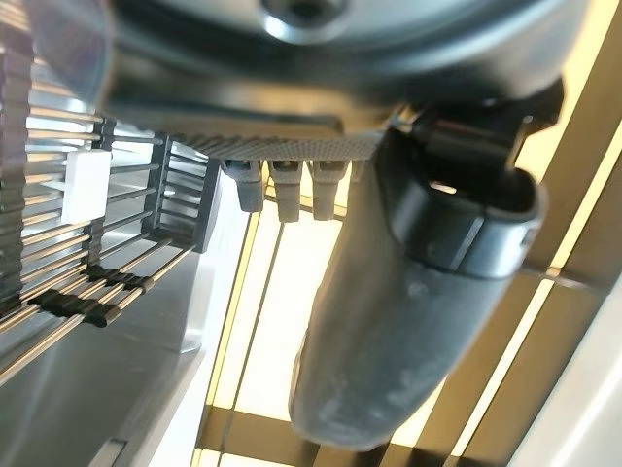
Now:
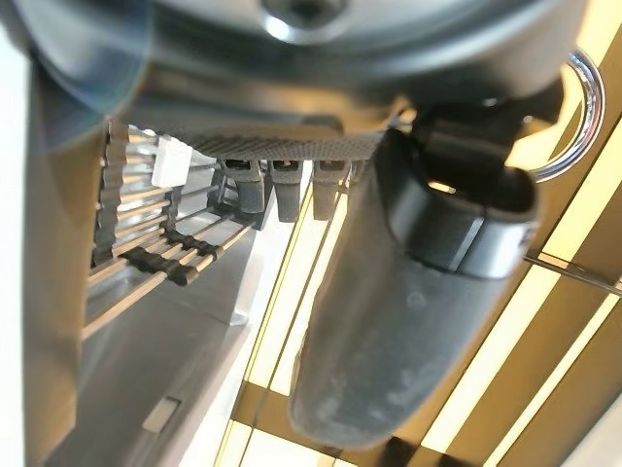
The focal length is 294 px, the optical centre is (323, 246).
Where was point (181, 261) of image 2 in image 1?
[101, 299]
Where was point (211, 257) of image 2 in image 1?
[140, 290]
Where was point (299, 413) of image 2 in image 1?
on the gripper
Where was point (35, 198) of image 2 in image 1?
out of view
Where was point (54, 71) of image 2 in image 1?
out of view
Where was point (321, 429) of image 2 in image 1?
on the gripper
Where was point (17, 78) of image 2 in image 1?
out of view
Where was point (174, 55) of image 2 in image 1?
on the gripper
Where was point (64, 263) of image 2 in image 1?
out of view
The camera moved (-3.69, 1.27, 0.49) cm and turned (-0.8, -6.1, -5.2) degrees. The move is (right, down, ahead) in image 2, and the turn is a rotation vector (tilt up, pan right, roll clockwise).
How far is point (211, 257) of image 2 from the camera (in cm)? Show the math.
In image 1: (140, 290)
Lens distortion: small
Corrected for the turn = (140, 290) rotated by (0.8, 6.1, 5.2) degrees = (178, 269)
Shift in x = 178 − 211 = -33 px
Pixels from centre = 178 − 323 = -145 px
Depth = (focal length × move right − pixels from centre × move ahead) / shift = (294 × (-3.69) − (-145) × 0.49) / (-33) = (-1084.86 − (-71.05)) / (-33) = -1013.81 / (-33) = 30.7 cm
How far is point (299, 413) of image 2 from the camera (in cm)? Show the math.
In image 1: it moves with the camera, so can't triangulate
Depth by eye ≈ 7.5 cm
